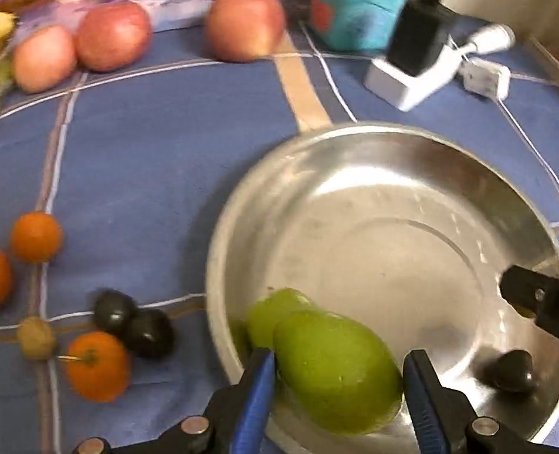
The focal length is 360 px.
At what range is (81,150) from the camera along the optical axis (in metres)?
0.25

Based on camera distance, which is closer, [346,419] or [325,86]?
[346,419]

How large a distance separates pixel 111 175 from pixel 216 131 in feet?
0.28

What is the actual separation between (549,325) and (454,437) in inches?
2.00

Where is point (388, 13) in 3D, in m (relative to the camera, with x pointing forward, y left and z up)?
(0.310, -0.101, 0.221)

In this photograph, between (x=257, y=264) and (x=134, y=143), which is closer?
(x=257, y=264)

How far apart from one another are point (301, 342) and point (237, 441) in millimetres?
46

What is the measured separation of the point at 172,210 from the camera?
228 millimetres

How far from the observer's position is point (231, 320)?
167 mm

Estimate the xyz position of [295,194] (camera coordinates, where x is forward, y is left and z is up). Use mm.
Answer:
(229, -10, 21)

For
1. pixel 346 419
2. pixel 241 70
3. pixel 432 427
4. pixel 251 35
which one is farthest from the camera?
pixel 241 70

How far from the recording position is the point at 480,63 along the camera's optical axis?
0.31 meters

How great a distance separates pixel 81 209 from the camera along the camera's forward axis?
0.740 feet

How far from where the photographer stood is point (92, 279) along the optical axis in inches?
7.92

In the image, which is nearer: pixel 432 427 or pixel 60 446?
pixel 432 427

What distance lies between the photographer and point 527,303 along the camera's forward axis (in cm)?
13.5

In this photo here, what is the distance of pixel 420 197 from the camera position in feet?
0.81

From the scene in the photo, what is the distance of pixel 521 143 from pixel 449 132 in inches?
3.59

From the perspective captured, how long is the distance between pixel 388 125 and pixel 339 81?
0.10 meters

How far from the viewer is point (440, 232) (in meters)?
0.23

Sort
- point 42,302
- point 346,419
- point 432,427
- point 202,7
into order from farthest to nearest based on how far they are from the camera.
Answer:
point 202,7
point 42,302
point 346,419
point 432,427

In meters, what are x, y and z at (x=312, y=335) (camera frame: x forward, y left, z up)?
(0.113, -0.010, -0.035)

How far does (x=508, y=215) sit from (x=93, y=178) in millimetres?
306
